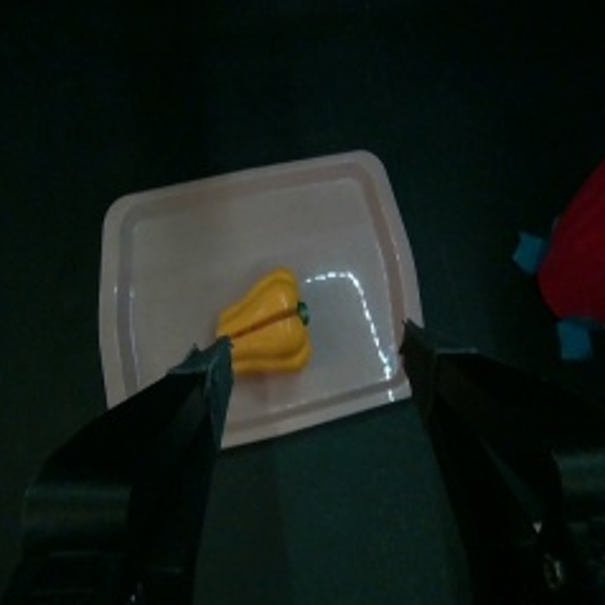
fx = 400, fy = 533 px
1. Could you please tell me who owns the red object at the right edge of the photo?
I'm sorry, but I can't tell who owns it from the photo.
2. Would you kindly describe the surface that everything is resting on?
It is a dark, greenish-black surface in dim light.
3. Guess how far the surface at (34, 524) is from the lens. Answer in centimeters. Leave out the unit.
7.0
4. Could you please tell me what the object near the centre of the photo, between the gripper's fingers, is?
A yellow toy bell pepper.
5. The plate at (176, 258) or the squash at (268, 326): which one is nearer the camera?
squash
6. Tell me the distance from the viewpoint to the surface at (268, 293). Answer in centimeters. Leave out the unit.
25.6
